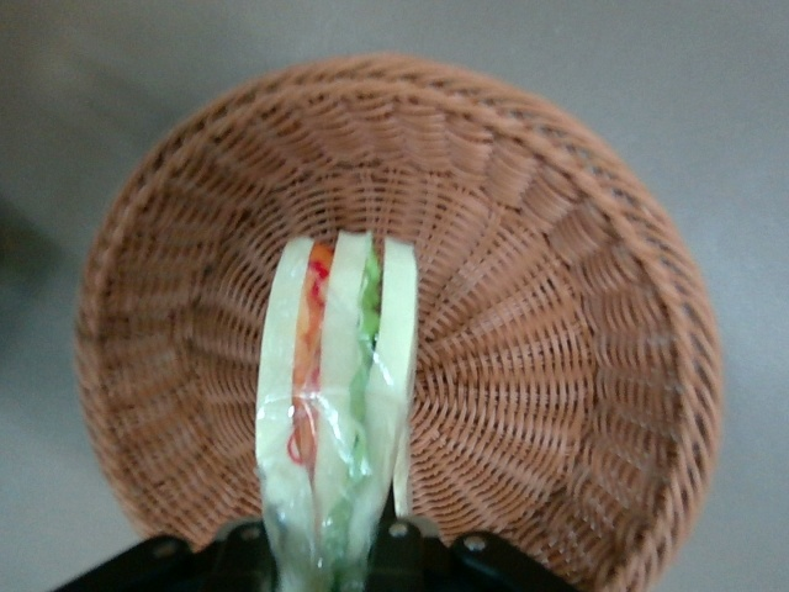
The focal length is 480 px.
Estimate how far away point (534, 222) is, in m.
0.22
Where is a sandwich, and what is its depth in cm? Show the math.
Pixel: (335, 407)
Edges: (255, 408), (408, 415)
Apparent size = √((408 − 255)² + (415 − 408)²) = 153 px
Actual size ≈ 3.9 cm
Depth = focal length × actual size / apparent size = 480 × 3.9 / 153 = 12.2 cm
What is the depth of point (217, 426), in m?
0.27
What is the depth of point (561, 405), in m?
0.23
